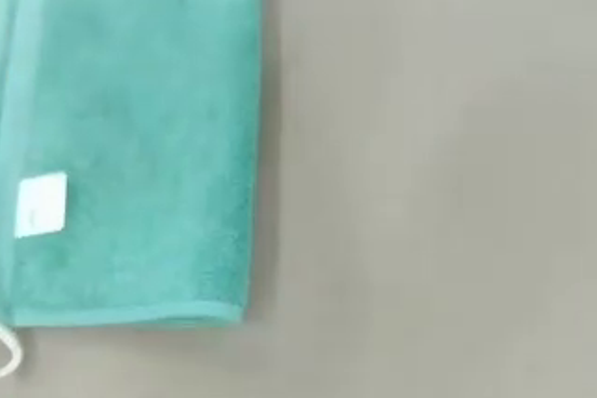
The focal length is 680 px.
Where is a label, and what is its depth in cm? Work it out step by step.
Position in the image: (43, 203)
Endpoints: (40, 175), (40, 235)
Size in the image = 235 - 175 = 60 px
Real size ~ 3.5 cm
Distance from the camera = focal length * real size / size in the image = 680 * 3.5 / 60 = 39.7 cm
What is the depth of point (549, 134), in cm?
35.7
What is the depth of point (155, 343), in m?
0.354
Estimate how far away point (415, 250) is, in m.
0.351
